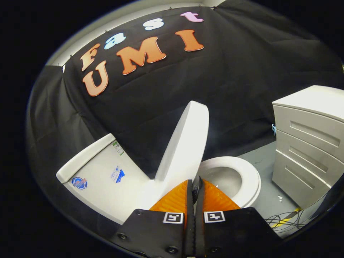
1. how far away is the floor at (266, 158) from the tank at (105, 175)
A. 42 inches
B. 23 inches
A. 42 inches
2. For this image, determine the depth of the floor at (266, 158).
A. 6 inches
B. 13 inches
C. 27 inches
C. 27 inches
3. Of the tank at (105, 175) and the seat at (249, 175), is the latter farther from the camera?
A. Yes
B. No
B. No
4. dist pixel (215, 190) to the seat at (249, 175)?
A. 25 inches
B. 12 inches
B. 12 inches
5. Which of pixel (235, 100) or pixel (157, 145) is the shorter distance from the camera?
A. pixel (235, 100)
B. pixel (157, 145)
A. pixel (235, 100)
